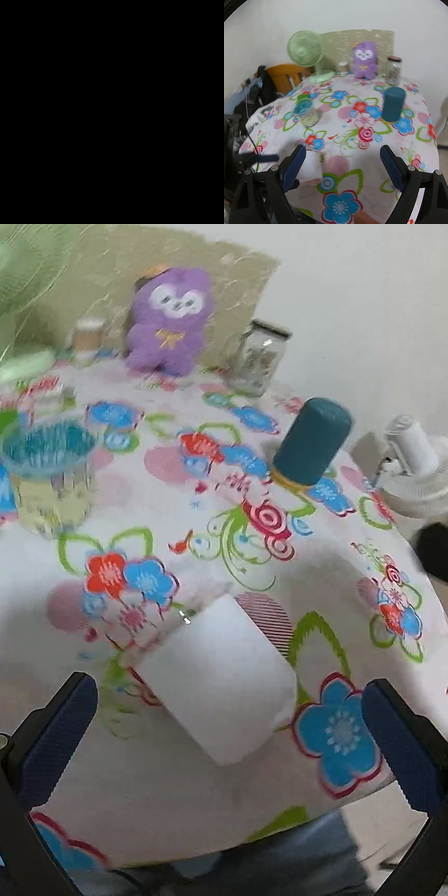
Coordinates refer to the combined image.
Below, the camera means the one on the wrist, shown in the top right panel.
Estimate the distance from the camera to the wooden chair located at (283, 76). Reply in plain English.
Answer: The image puts the wooden chair located at (283, 76) at a depth of 88.5 cm.
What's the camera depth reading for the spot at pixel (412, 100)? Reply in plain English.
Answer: The spot at pixel (412, 100) sits 36.5 cm from the camera.
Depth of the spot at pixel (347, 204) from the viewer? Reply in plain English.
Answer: From where the picture was taken, the spot at pixel (347, 204) is about 15.7 cm away.
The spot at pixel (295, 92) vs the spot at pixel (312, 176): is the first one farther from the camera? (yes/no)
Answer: yes
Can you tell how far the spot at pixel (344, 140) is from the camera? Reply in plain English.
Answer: The estimated depth of the spot at pixel (344, 140) from the camera is 28.6 cm.
